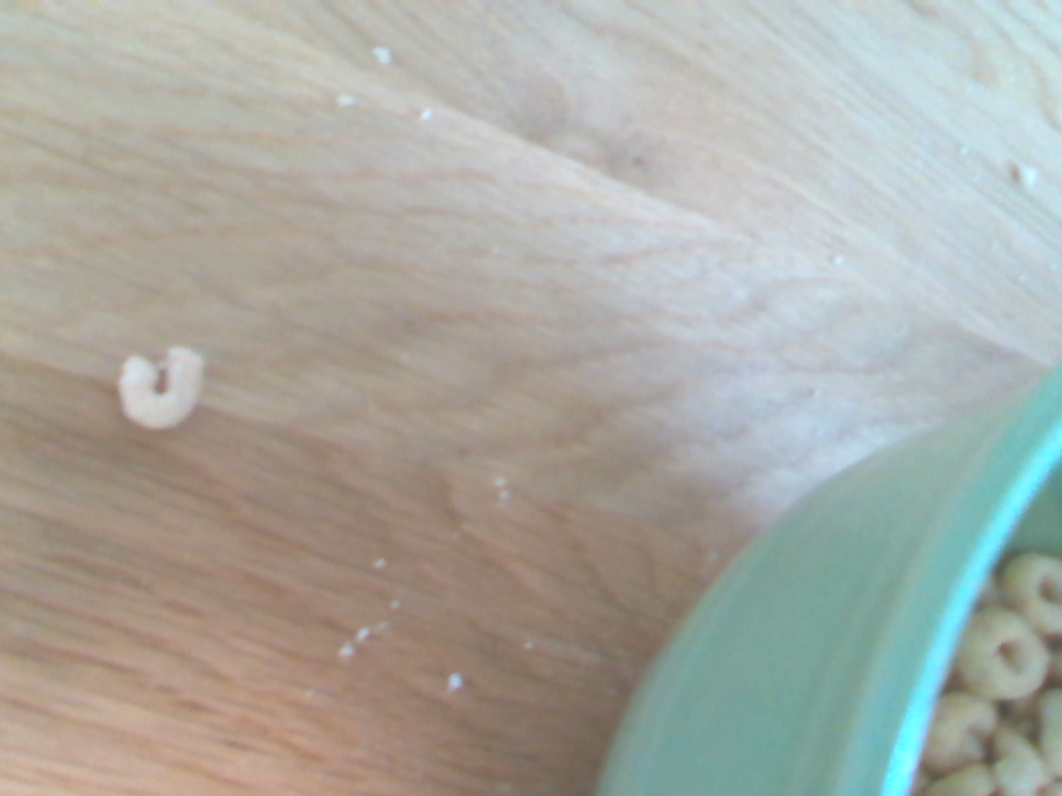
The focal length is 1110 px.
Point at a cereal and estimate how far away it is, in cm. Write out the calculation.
Position in the image: (1002, 657)
Edges: (987, 700), (1018, 615)
Apparent span = √((1018 − 987)² + (700 − 615)²) = 90 px
Real span ≈ 1.2 cm
Depth = focal length × real span / apparent span = 1110 × 1.2 / 90 = 14.8 cm
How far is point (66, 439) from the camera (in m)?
0.119
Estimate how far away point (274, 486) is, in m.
0.129
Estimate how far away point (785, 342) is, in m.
0.173
